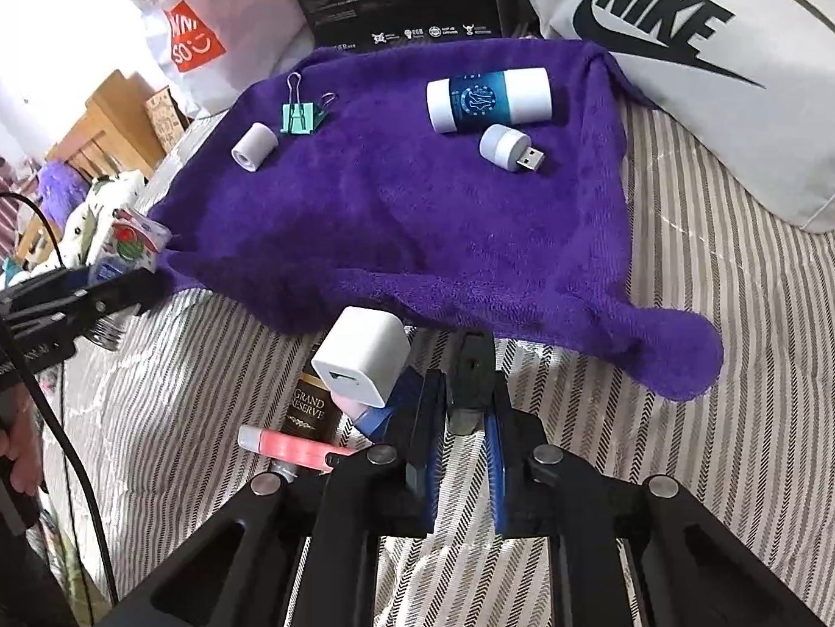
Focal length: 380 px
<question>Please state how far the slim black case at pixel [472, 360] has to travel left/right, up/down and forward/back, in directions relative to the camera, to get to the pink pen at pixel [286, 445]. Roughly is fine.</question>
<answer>left by 77mm, then down by 44mm, then forward by 22mm</answer>
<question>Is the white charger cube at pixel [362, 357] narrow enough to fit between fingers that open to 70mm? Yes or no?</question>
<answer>yes</answer>
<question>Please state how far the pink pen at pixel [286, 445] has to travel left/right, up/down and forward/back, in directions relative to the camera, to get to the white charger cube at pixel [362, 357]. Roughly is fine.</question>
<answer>right by 39mm, then up by 42mm, then back by 9mm</answer>
